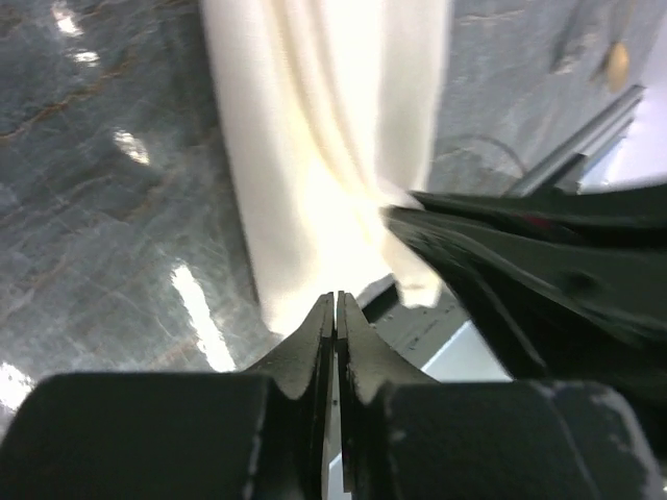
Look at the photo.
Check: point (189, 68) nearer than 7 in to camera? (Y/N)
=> Y
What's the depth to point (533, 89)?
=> Point (533, 89) lies at roughly 11.3 in from the camera.
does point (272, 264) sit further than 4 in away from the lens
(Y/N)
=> Y
